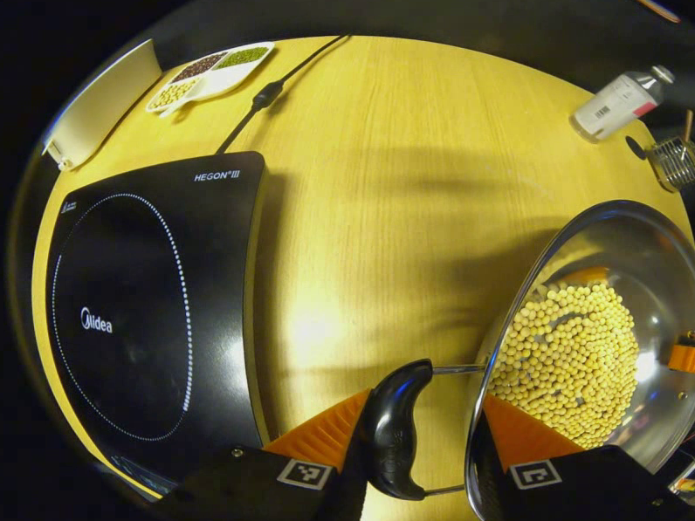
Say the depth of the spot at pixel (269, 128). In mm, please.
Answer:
200 mm
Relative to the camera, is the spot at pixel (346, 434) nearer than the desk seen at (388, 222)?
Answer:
Yes
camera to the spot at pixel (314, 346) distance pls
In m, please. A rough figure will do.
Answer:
0.17 m
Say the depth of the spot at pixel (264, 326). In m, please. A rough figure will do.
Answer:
0.17 m
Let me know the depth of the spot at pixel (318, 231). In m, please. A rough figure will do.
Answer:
0.18 m
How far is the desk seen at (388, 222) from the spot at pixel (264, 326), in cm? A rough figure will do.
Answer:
11 cm
